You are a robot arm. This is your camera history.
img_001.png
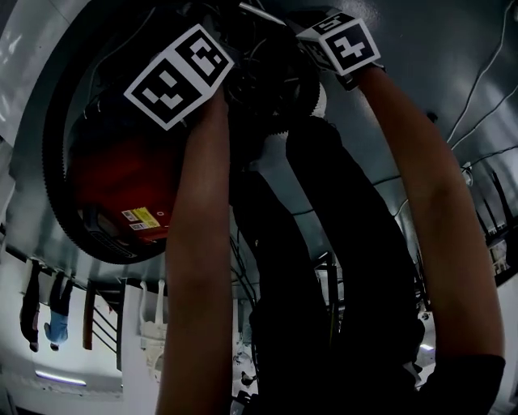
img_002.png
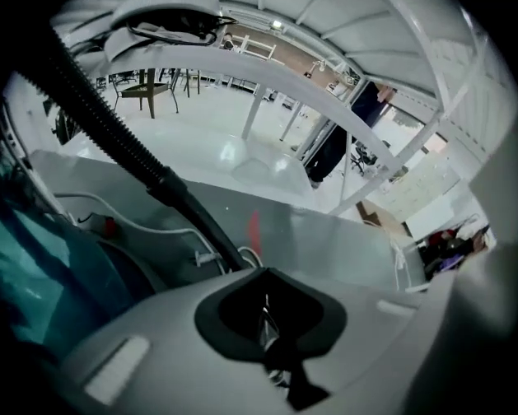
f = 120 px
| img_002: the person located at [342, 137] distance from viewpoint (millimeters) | 782 |
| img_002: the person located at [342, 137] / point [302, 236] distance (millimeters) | 918 |
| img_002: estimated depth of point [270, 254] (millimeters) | 336 |
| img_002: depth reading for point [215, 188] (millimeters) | 389 |
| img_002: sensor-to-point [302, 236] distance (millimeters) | 410 |
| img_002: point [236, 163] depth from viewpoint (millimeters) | 662 |
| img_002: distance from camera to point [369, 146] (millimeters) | 283 |
